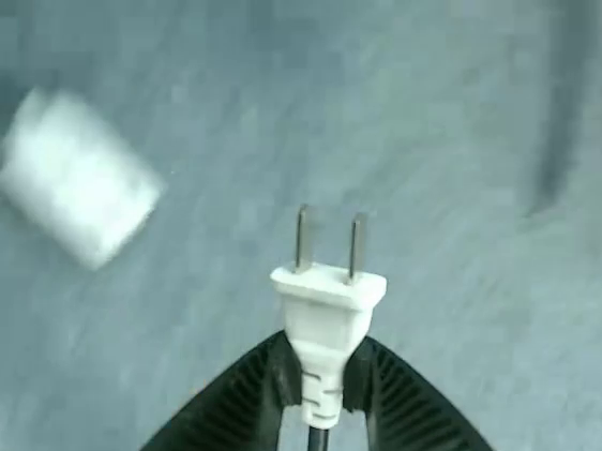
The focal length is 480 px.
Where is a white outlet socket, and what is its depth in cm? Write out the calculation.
Pixel: (76, 177)
Edge pixels: (32, 220), (112, 126)
Apparent size = √((112 - 32)² + (220 - 126)²) = 123 px
Actual size ≈ 5.1 cm
Distance from the camera = focal length × actual size / apparent size = 480 × 5.1 / 123 = 19.9 cm
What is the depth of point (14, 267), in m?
0.20
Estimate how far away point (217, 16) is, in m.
0.20
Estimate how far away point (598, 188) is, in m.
0.24
